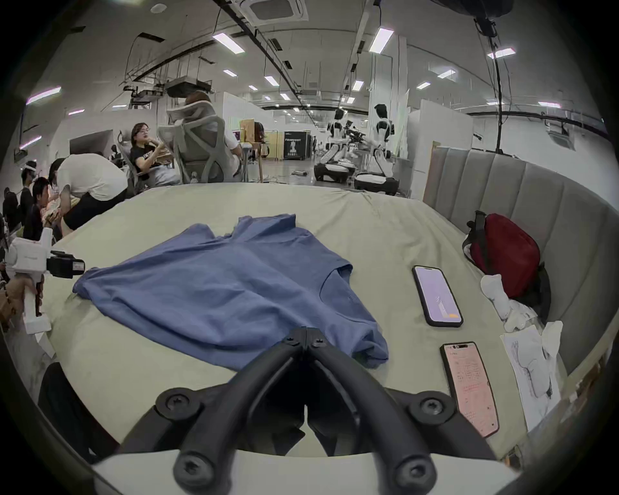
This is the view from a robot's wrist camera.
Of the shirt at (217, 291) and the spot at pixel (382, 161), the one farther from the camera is the spot at pixel (382, 161).
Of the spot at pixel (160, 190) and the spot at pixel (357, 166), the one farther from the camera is the spot at pixel (357, 166).
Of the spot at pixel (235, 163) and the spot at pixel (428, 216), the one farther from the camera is the spot at pixel (235, 163).
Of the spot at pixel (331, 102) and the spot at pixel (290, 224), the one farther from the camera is the spot at pixel (331, 102).
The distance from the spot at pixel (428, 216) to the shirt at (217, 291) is 83 cm.
